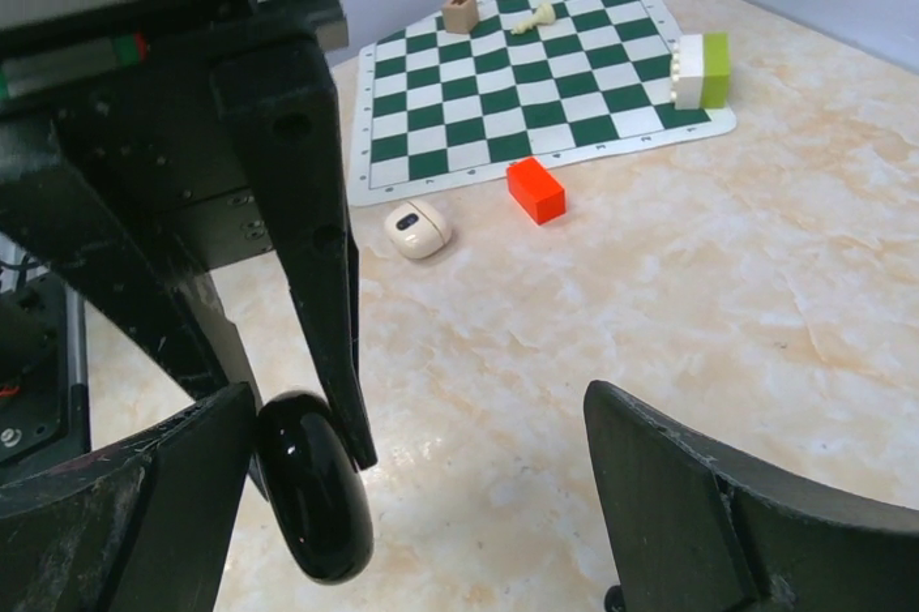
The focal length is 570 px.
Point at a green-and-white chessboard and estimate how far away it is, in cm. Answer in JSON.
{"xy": [491, 97], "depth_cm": 55.6}
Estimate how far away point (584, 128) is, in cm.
49.7
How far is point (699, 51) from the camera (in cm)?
47.4
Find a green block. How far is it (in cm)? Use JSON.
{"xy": [718, 61], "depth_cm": 46.1}
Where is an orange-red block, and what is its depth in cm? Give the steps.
Pixel: (538, 189)
Opposite edges: (511, 166), (560, 214)
Span in pixels = √((560 − 511)² + (214 − 166)²) = 69 px
True span ≈ 5.6 cm
Depth = focal length × true span ÷ span in pixels = 570 × 5.6 ÷ 69 = 46.3 cm
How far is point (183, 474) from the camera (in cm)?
10.2
